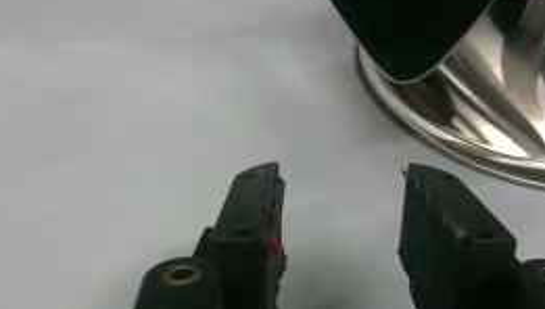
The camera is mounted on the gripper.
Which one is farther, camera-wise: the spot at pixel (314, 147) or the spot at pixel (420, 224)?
the spot at pixel (314, 147)
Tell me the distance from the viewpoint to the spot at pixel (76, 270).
13.2 cm
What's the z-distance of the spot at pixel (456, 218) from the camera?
7.3 cm
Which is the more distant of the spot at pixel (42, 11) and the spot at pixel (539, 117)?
the spot at pixel (42, 11)
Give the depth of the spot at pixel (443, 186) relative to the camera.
8.5 cm
